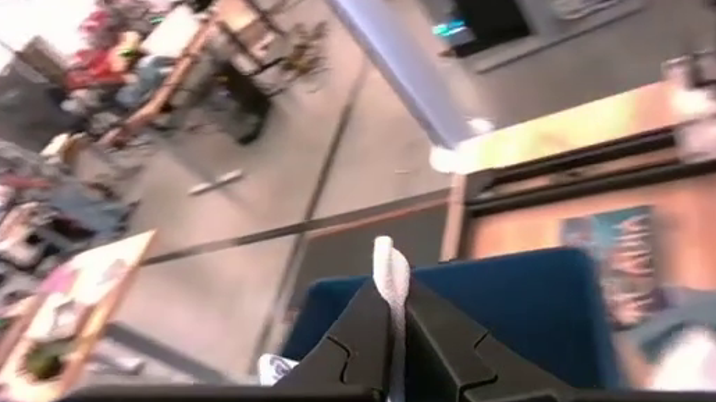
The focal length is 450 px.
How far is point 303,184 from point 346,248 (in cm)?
75.4

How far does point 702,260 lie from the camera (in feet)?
1.556

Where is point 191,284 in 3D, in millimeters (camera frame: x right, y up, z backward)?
(-1070, -535, -2848)

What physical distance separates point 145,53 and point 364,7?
2.406 m

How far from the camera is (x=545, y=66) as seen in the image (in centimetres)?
201.5

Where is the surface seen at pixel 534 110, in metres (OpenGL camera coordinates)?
(0.731, 0.374, -1.886)

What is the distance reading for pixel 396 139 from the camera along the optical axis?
2416 mm

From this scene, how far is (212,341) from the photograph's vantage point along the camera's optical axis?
2.327 meters

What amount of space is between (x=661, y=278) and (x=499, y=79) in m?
1.836

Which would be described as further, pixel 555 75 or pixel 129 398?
pixel 555 75

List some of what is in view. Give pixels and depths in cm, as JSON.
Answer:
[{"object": "bin", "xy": [516, 313], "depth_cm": 35.6}]

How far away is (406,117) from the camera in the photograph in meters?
2.492

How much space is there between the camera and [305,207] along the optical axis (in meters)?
2.570

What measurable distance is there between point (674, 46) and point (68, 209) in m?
3.926

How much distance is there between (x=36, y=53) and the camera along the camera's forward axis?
3.581 m

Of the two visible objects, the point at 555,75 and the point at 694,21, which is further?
the point at 555,75

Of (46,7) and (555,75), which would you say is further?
(46,7)

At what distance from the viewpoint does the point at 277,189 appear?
2.923 meters
